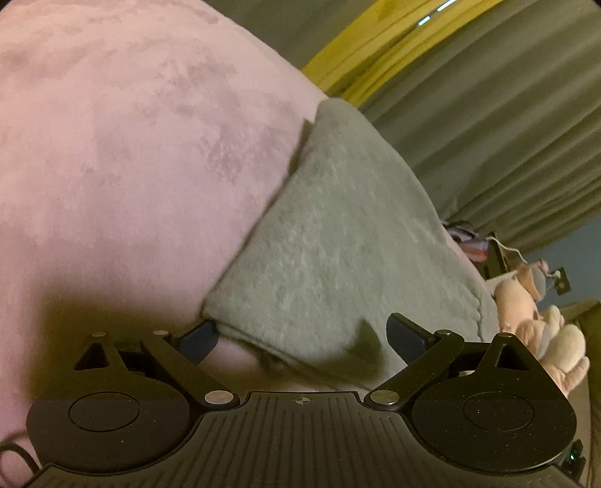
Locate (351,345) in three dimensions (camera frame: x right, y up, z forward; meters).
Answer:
(0.028, -0.053, 0.150)

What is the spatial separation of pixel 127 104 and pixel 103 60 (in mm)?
60

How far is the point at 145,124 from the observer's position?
0.15 m

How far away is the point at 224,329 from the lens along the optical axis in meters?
0.12

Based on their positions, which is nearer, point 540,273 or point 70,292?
point 70,292

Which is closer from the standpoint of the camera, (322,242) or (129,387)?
(129,387)

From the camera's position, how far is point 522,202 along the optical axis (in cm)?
111.9

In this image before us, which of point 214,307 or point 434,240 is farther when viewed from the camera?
point 434,240

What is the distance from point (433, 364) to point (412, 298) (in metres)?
0.14

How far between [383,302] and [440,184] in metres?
1.21

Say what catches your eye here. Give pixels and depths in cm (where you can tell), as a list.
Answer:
- yellow strip (376, 48): 73.6 cm
- pink plush toy (540, 327)
- grey pants (338, 240): 17.1 cm
- pink bed cover (131, 150): 13.4 cm

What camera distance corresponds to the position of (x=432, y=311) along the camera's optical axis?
220 millimetres

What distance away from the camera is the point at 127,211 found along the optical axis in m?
0.12

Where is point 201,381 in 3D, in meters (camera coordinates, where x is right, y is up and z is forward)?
(-0.027, -0.036, 0.068)

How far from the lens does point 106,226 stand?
112 millimetres

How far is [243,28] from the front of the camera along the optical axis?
1.018ft

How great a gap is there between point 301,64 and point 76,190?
942mm

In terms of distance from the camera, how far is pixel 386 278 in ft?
0.63
